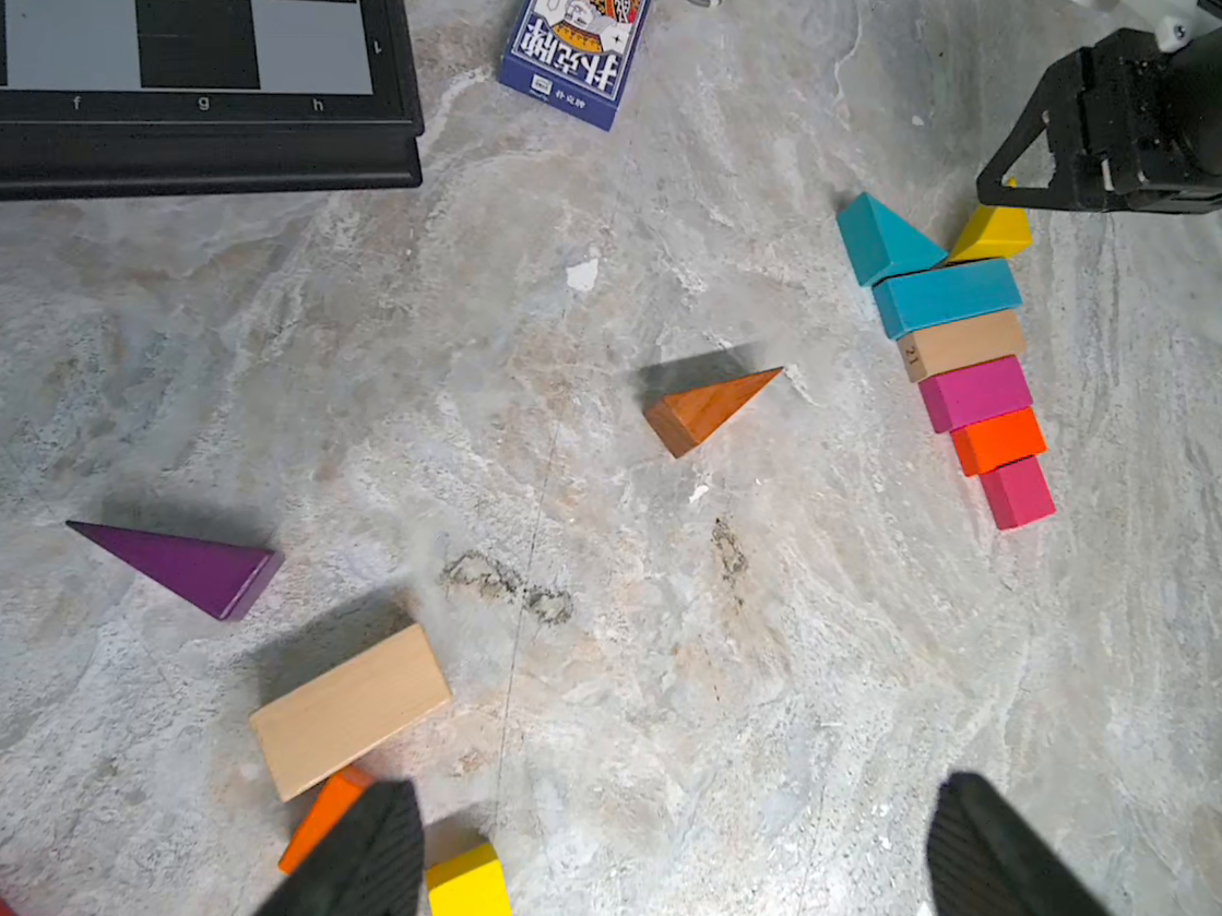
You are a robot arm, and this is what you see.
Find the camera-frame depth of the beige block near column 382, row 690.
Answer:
25.3 centimetres
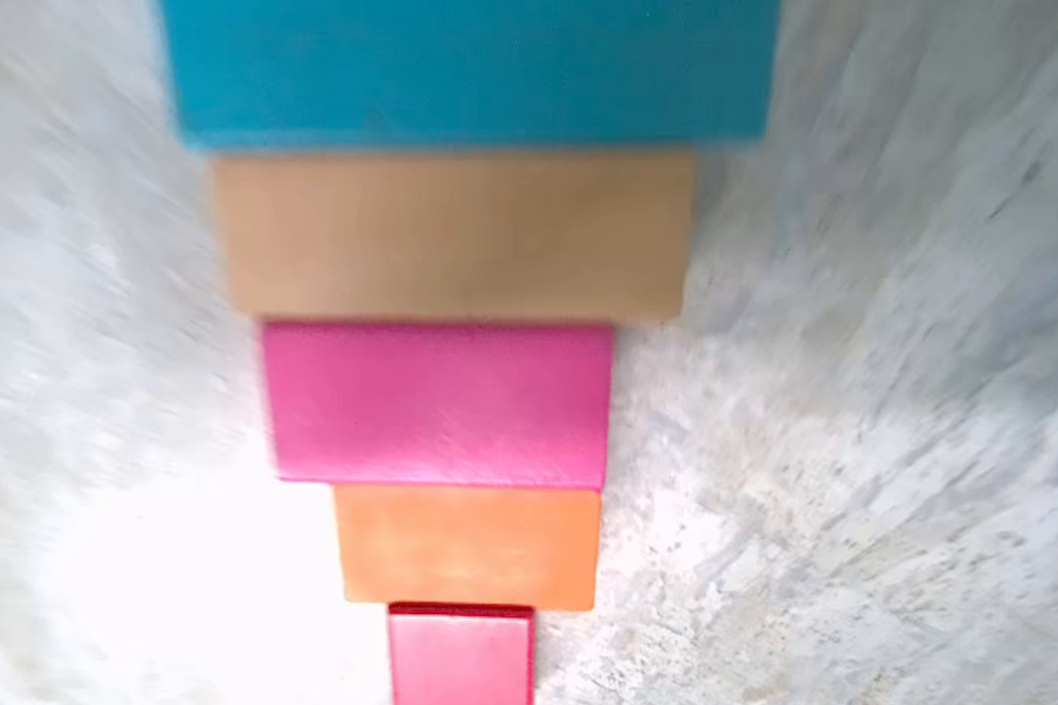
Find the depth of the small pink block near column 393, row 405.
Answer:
11.6 centimetres
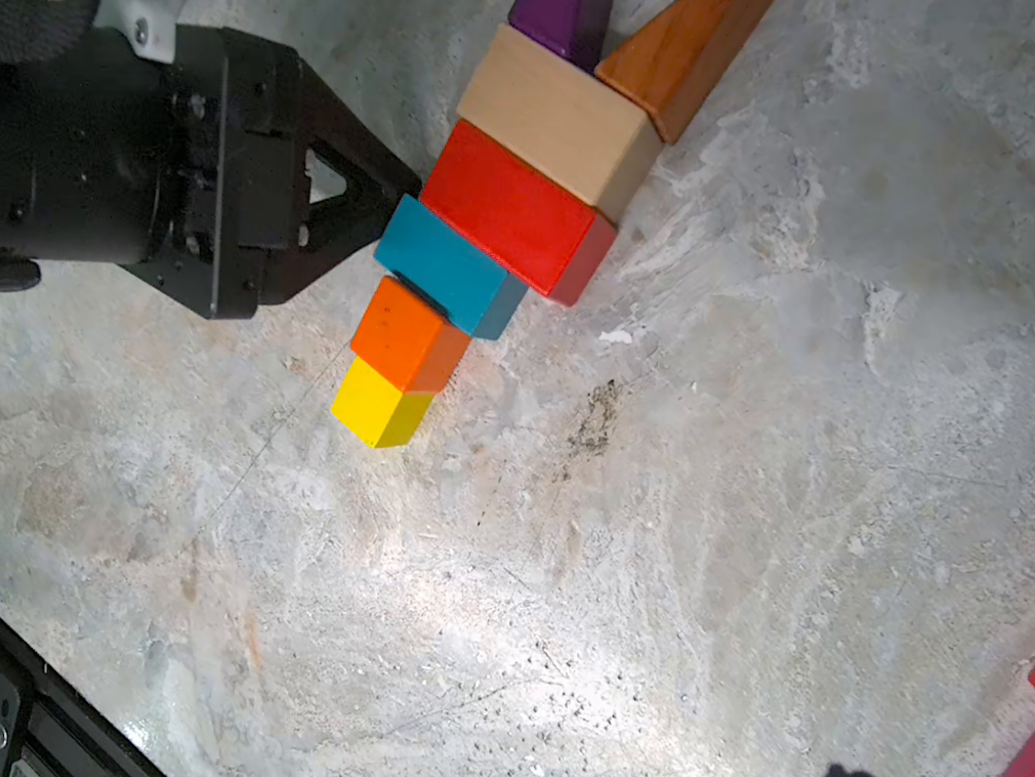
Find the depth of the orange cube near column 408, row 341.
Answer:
24.9 centimetres
